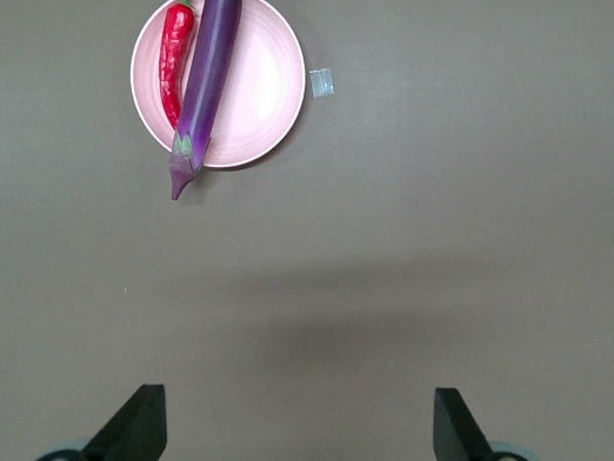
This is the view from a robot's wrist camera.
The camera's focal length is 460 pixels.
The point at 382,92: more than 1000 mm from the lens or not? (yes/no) No
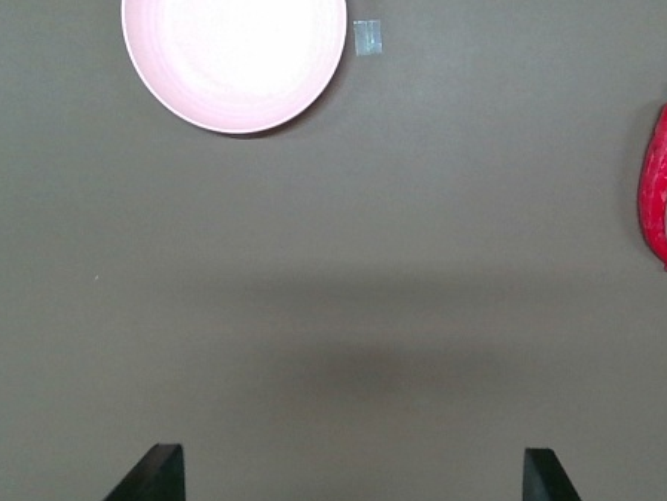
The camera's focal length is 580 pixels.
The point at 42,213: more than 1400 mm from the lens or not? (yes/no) No
